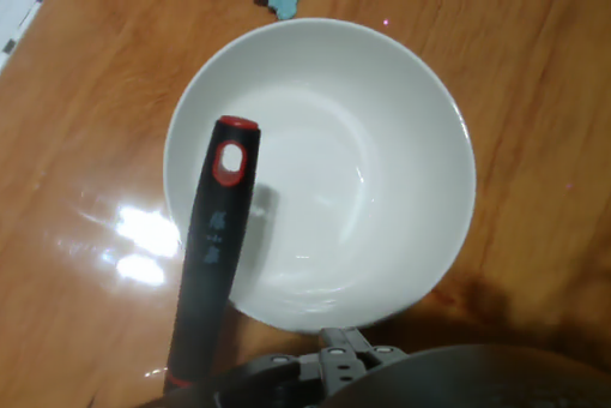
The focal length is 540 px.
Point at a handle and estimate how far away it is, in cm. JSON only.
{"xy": [228, 179], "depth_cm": 23.3}
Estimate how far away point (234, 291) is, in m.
0.32
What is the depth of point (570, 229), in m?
0.40
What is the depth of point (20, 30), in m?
0.40
